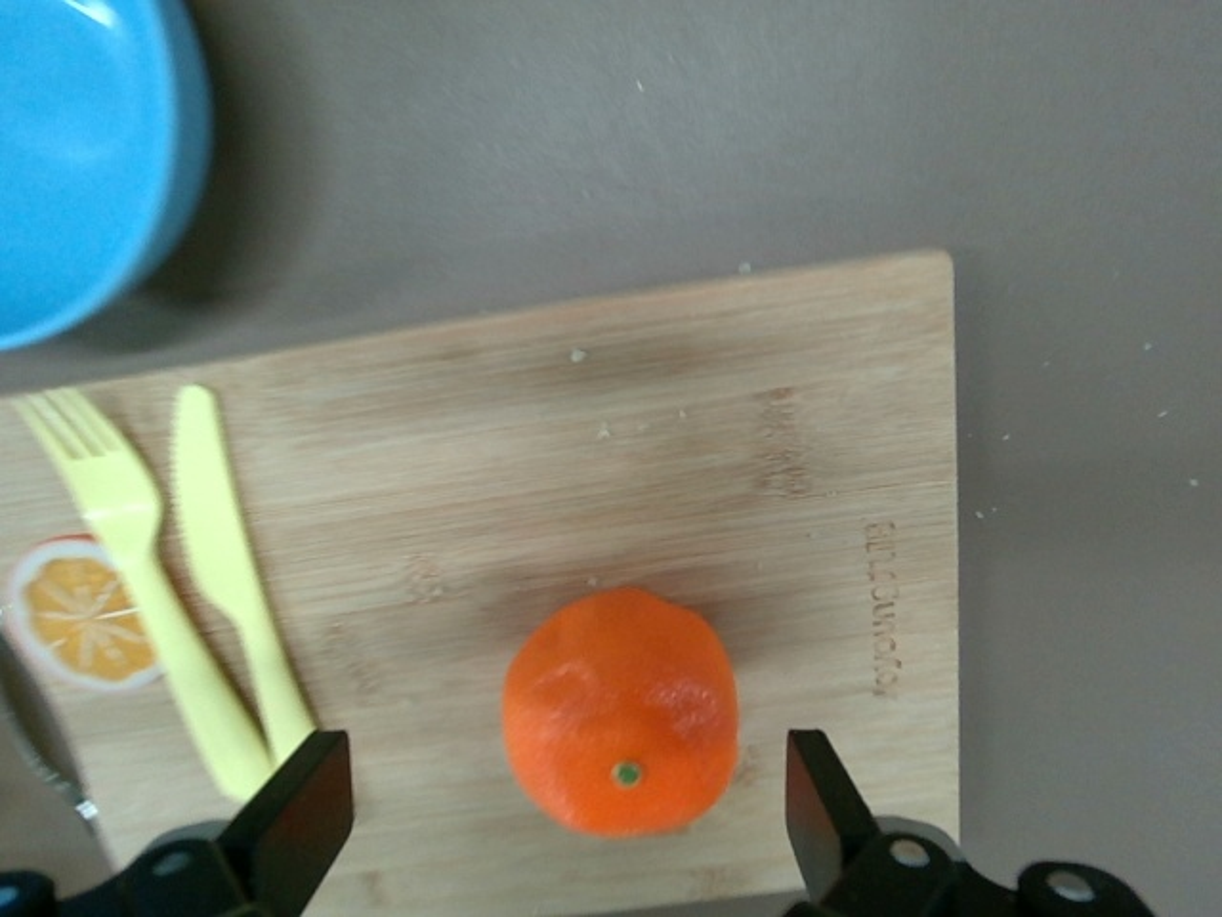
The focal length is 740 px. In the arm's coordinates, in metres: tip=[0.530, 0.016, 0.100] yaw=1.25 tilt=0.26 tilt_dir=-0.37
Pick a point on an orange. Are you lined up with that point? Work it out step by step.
Orange: at (619, 711)
Spot straight below the gripper: (585, 602)
Error right in the picture ≈ 0.010 m
Error up in the picture ≈ -0.016 m
Picture right, in the arm's axes = (cos(yaw), sin(yaw)) = (cos(1.25), sin(1.25)) = (0.315, 0.949)
Picture up, in the arm's axes = (-sin(yaw), cos(yaw)) = (-0.949, 0.315)
Move = error right × picture right + error up × picture up = 0.010 × (0.315, 0.949) + (-0.016) × (-0.949, 0.315) = (0.018, 0.004) m
Target = tip + move = (0.530, 0.016) + (0.018, 0.004) = (0.548, 0.020) m
Distance to move = √(0.018² + 0.004²) = 0.018 m
Lined up (within 0.02 m)? 0.018 < 0.02, so yes
